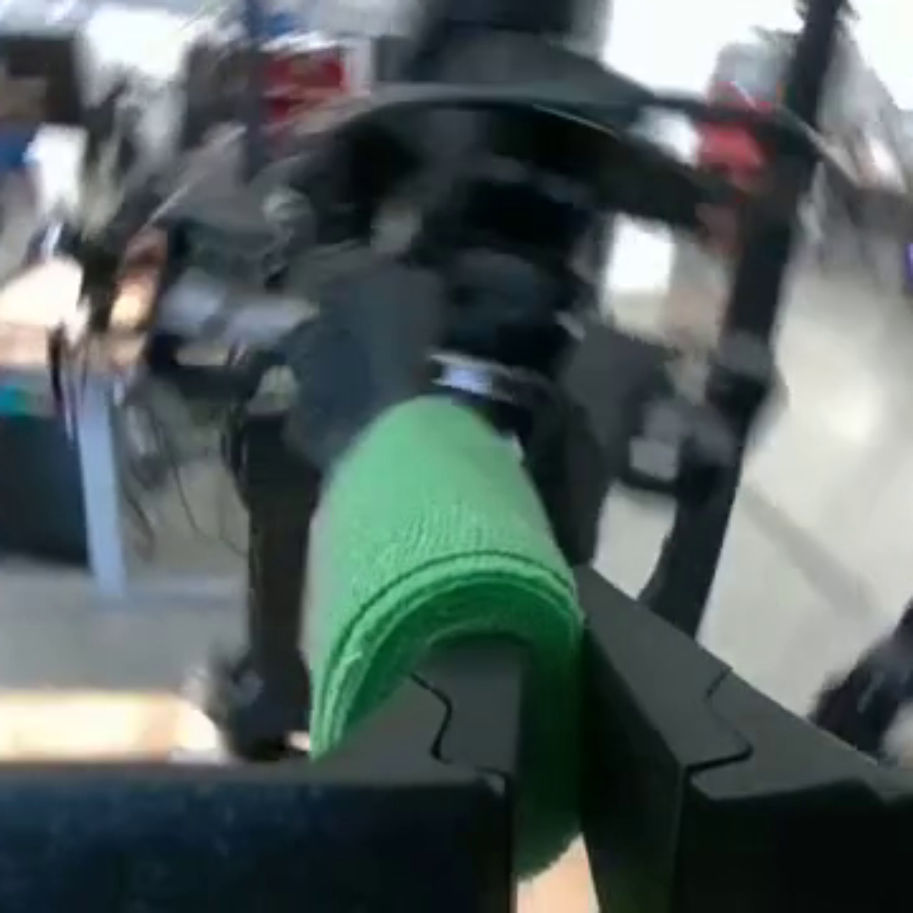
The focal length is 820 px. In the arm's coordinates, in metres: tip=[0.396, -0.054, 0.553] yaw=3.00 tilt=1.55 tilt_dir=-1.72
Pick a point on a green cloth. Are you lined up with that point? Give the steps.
Green cloth: at (437, 561)
Where the gripper would land if lowered vertically: (532, 606)
Gap right in the image ≈ -0.013 m
Gap up in the image ≈ -0.019 m, ignoring height (the point only appears above the landing spot because of the viewpoint)
Image right, in the arm's axes = (cos(yaw), sin(yaw)) = (cos(3.00), sin(3.00)) = (-0.990, 0.141)
Image up, in the arm's axes = (-sin(yaw), cos(yaw)) = (-0.141, -0.990)
Move = gap right * image right + gap up * image up = -0.013 * (-0.990, 0.141) + (-0.019) * (-0.141, -0.990) = (0.016, 0.017) m
Goal = tip + move = (0.396, -0.054) + (0.016, 0.017) = (0.412, -0.037) m
Distance to move = sqrt(0.016^2 + 0.017^2) = 0.023 m
Lined up (within 0.02 m)? 0.023 >= 0.02, so no
